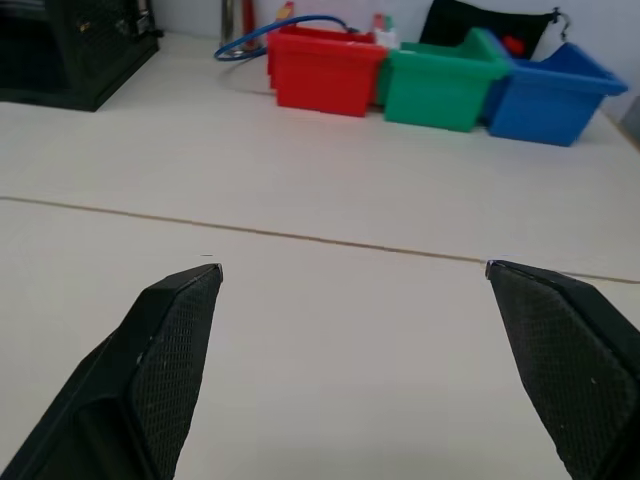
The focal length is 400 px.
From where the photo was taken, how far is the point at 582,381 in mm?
66

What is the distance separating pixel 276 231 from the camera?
0.280m

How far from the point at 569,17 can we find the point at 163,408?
666 millimetres

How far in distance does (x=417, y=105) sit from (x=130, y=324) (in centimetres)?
42.6

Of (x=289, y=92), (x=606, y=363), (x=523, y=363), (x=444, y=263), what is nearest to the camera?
(x=606, y=363)

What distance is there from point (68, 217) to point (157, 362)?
241 mm

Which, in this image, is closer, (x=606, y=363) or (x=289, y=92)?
(x=606, y=363)

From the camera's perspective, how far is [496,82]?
42.7 cm

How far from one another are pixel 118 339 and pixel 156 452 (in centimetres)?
1.9

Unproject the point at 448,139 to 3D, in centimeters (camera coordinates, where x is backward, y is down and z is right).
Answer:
(-43.4, -11.0, 14.5)

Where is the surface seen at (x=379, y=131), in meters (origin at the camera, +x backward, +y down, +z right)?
(-0.428, -0.117, 0.068)

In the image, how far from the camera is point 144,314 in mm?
70

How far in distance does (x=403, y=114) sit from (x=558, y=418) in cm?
41.1

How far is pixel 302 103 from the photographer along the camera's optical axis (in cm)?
43.7

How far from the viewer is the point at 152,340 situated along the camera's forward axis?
64mm

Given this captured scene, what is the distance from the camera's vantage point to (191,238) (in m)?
0.261

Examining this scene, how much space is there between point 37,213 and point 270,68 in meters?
0.276

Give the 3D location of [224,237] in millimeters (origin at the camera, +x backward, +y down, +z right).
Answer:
(-267, -1, -63)

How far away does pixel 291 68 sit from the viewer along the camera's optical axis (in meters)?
0.413

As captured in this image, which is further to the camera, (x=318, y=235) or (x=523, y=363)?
(x=318, y=235)

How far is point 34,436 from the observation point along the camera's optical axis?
0.178ft

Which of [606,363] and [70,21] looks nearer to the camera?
[606,363]

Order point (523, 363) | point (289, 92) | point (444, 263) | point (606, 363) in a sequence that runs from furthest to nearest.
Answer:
point (289, 92), point (444, 263), point (523, 363), point (606, 363)
